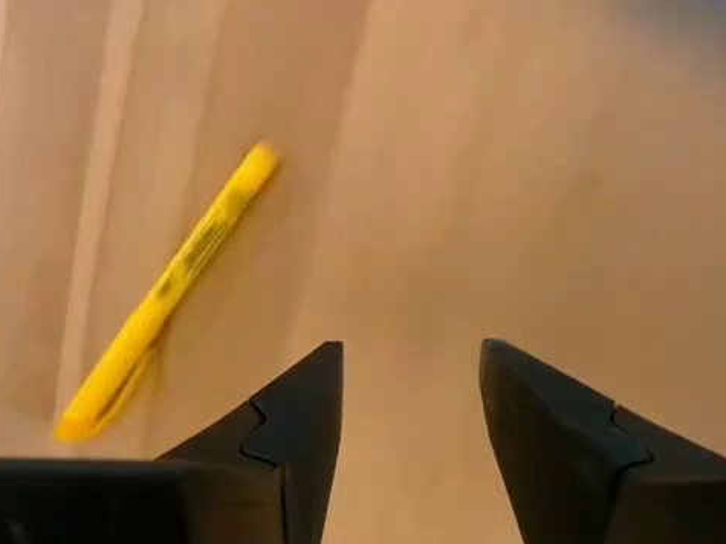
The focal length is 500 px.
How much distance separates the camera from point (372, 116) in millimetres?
152

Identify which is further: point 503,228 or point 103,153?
point 103,153

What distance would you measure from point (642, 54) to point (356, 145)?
3.20 inches

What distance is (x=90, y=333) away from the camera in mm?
181

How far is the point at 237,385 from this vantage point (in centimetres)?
17.0

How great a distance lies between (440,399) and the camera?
15.0 centimetres

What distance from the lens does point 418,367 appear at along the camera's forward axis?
0.497 feet

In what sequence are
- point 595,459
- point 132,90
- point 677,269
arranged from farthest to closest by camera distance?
point 132,90 → point 677,269 → point 595,459

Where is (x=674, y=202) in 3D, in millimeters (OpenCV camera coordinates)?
(83, -18, 132)

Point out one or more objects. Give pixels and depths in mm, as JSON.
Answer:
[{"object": "yellow pen", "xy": [168, 288], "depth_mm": 168}]

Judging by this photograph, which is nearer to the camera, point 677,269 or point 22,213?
point 677,269

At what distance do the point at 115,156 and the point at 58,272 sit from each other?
5.0 cm

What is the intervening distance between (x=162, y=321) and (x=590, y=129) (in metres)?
0.150

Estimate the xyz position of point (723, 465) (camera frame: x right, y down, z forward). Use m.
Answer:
(0.042, 0.023, 0.058)

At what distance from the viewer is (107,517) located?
3.5 cm

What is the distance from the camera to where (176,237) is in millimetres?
170

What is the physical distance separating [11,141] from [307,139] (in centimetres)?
12.0

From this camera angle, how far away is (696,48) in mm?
129
